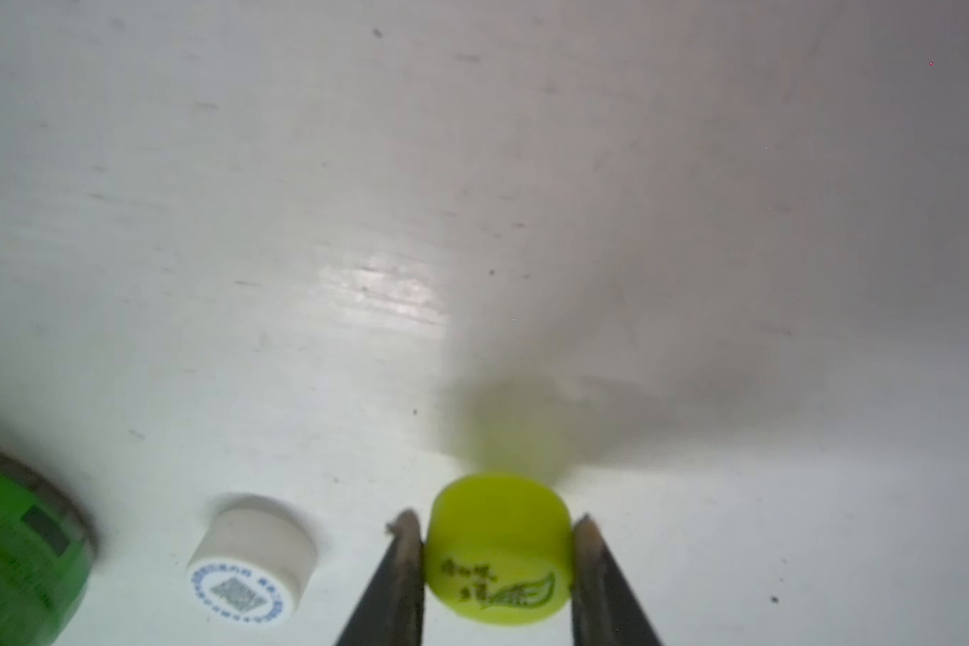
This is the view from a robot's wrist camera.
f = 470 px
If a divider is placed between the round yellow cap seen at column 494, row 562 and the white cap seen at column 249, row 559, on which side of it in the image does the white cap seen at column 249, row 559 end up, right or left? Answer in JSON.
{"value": "left"}

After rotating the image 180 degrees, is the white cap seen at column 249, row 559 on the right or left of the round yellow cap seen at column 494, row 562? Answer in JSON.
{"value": "right"}

